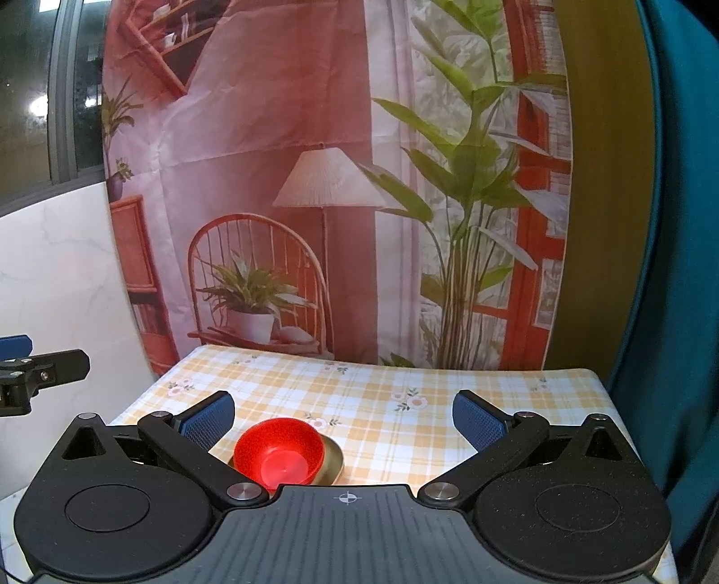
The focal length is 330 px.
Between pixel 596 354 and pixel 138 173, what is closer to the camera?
pixel 596 354

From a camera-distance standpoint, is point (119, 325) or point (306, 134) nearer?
point (306, 134)

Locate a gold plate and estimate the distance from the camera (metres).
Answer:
(334, 463), 0.422 metres

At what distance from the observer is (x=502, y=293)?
2.083 ft

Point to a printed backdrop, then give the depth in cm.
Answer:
(315, 180), 65.4 cm

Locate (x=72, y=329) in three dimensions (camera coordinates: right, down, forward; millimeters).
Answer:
(-1000, 57, 936)

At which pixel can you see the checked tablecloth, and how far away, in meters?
(382, 395), 0.611 meters

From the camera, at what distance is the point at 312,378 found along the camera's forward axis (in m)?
0.678

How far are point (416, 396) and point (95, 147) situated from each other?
1.473m

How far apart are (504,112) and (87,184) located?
132.7 centimetres

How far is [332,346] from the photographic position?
82.9 cm

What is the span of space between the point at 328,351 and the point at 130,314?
0.863 m

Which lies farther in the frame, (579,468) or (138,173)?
(138,173)

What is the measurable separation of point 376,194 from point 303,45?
1.214 ft

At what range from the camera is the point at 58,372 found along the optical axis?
0.238 m

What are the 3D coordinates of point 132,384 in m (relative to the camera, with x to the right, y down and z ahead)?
(-0.884, 0.297, 1.185)

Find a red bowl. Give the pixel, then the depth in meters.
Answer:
(280, 454), 0.440 meters

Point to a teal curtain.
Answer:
(674, 270)

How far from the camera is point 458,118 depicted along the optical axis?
52.2 cm

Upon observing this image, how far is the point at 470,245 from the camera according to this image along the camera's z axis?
2.032ft

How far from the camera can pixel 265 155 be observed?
25.96 inches

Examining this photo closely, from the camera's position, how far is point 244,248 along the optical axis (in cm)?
77.7
